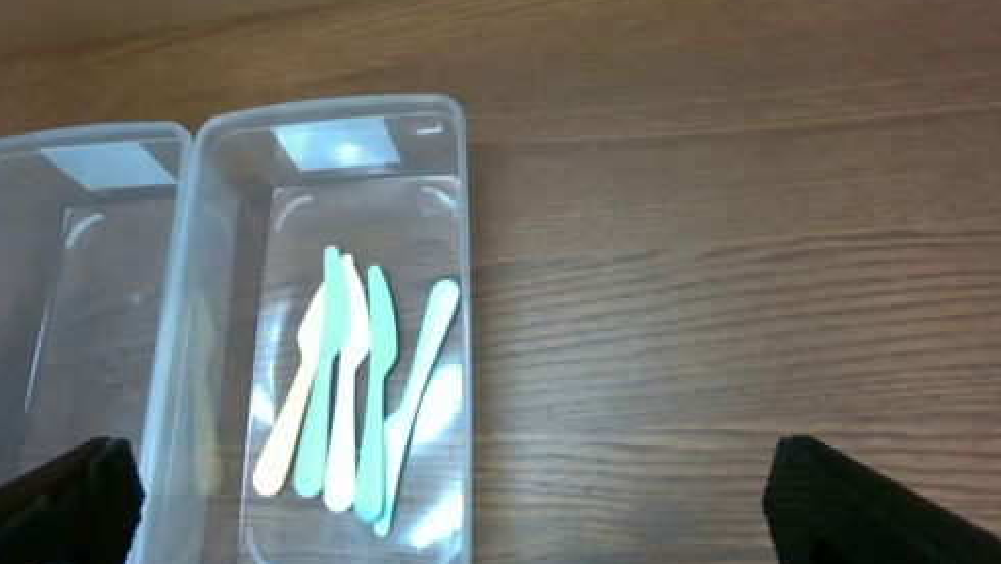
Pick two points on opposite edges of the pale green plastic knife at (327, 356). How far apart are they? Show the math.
Physical size ≈ 16.4 cm
Endpoints: (307, 497), (341, 263)
Size in pixels = √((341 - 307)² + (497 - 263)²) = 236 px
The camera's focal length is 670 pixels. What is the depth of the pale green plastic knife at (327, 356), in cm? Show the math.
Depth = focal length · physical size / size in pixels = 670 · 16.4 / 236 = 46.6 cm
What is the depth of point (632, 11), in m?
0.543
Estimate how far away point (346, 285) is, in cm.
49.1
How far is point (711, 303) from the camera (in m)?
0.448
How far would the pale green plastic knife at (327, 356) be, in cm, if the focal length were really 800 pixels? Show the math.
Depth = focal length · physical size / size in pixels = 800 · 16.4 / 236 = 55.6 cm
